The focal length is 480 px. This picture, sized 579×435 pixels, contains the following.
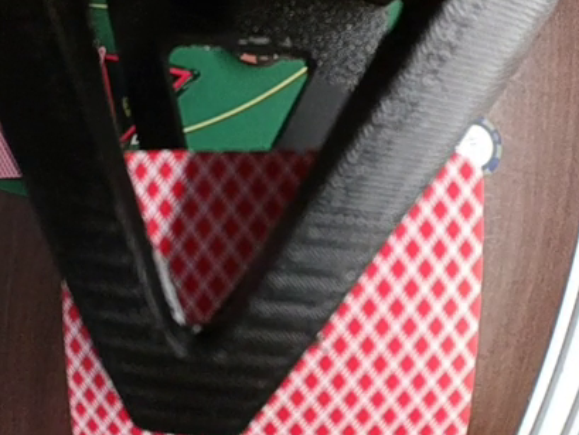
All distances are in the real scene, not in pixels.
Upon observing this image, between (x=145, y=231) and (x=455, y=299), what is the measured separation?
4.3 cm

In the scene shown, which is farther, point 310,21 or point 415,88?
point 310,21

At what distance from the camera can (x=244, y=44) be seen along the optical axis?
0.098 meters

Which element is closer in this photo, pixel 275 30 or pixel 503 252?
pixel 275 30

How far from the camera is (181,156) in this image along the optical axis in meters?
0.065

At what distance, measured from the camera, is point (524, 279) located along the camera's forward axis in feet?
0.950

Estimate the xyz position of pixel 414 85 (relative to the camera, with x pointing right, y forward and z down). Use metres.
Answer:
(0.012, 0.044, -0.013)

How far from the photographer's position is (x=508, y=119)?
0.933 feet

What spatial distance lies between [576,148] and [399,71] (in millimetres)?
309

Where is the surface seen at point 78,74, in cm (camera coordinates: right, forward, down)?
(-2.0, 4.1, -1.4)

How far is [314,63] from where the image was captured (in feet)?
0.331

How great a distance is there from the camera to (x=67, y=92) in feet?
0.134

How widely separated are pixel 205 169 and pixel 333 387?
1.40 inches

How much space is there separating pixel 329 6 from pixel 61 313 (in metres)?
0.266

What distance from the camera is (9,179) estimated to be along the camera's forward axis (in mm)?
276

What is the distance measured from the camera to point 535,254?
0.948 feet

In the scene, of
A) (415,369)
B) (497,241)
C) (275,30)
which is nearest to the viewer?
(415,369)

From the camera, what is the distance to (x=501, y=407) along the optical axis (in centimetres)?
29.3

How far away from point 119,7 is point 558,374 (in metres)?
0.343

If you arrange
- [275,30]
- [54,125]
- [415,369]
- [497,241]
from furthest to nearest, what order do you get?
[497,241], [275,30], [415,369], [54,125]

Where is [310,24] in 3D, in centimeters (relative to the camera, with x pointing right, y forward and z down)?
(0.5, 9.9, -4.2)

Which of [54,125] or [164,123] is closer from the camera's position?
[54,125]
